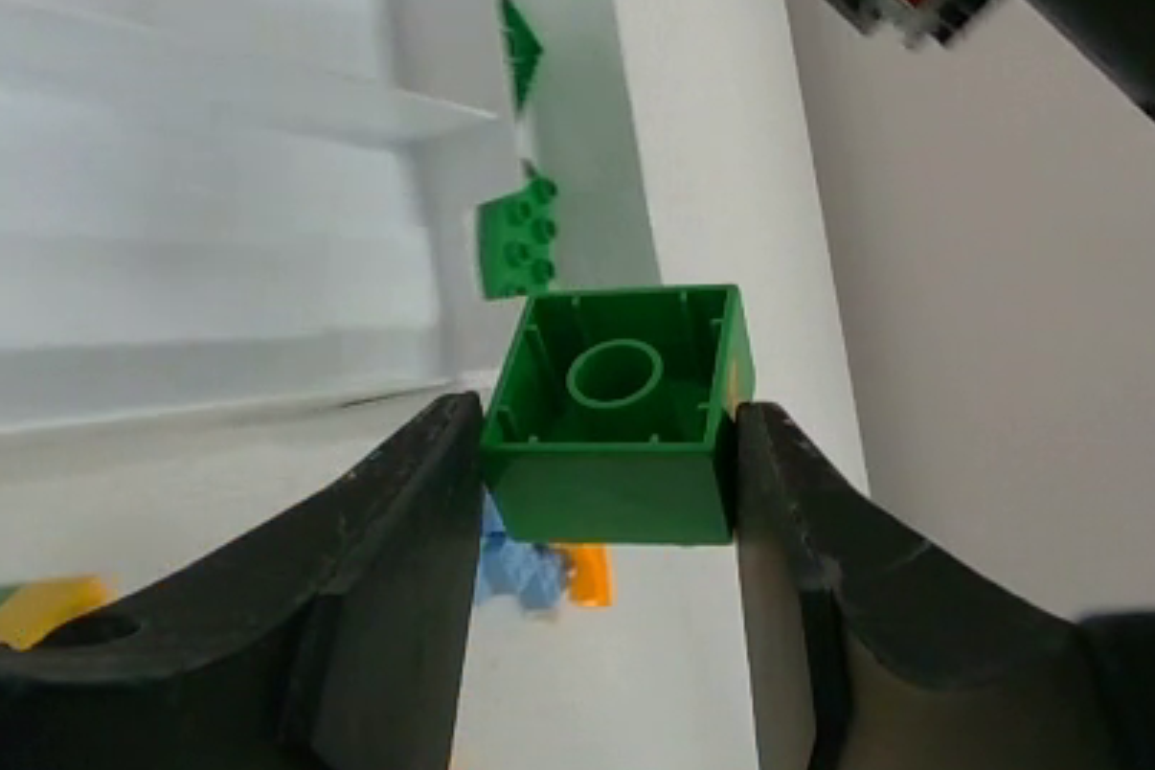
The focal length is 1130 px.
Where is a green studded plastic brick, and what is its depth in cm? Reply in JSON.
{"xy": [610, 429], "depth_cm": 14.8}
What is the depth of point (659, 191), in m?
0.534
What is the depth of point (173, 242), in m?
0.266
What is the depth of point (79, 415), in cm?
23.5
